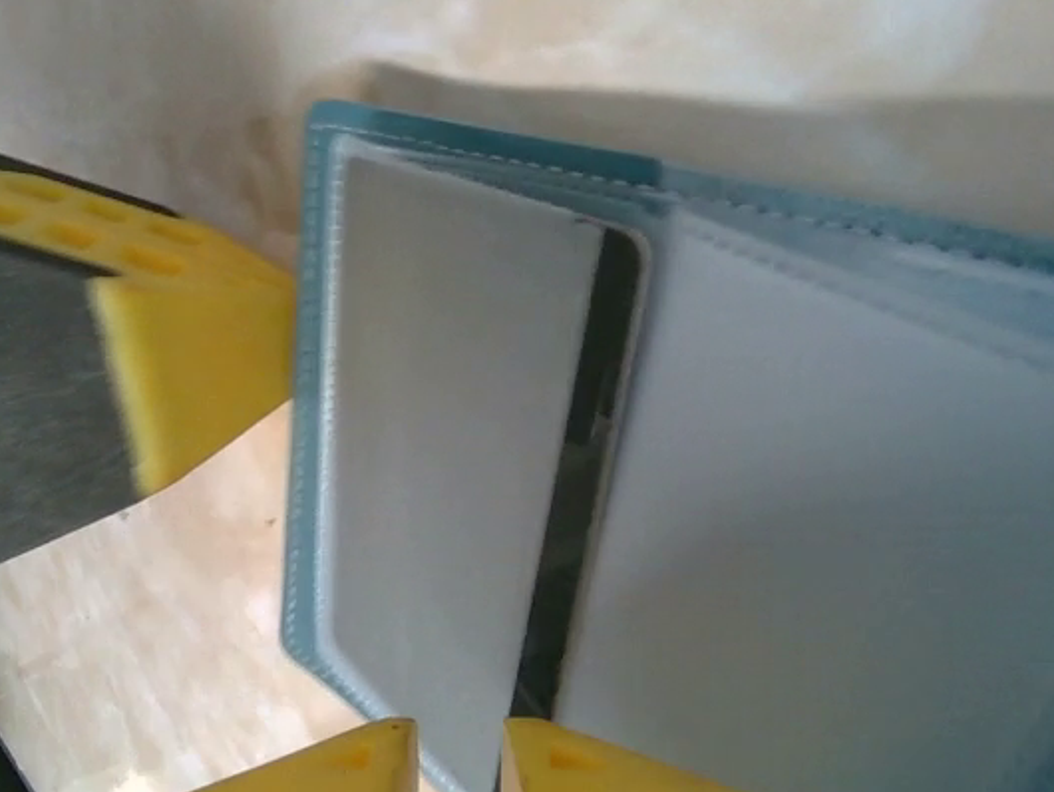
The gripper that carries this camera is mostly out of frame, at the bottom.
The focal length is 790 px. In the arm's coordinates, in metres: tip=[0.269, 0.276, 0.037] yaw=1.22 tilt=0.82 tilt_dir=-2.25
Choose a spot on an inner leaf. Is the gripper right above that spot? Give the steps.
Inner leaf: pixel (456, 432)
Spot straight below the gripper: (589, 681)
Error right in the image ≈ -0.025 m
Error up in the image ≈ 0.033 m
Image right, in the arm's axes = (cos(yaw), sin(yaw)) = (cos(1.22), sin(1.22)) = (0.344, 0.939)
Image up, in the arm's axes = (-sin(yaw), cos(yaw)) = (-0.939, 0.344)
Move = error right × image right + error up × image up = -0.025 × (0.344, 0.939) + 0.033 × (-0.939, 0.344) = (-0.040, -0.012) m
New position = tip + move = (0.269, 0.276) + (-0.040, -0.012) = (0.229, 0.264) m
Distance to move = √((-0.040)² + (-0.012)²) = 0.042 m
Lined up (within 0.02 m)? 0.042 ≥ 0.02, so no
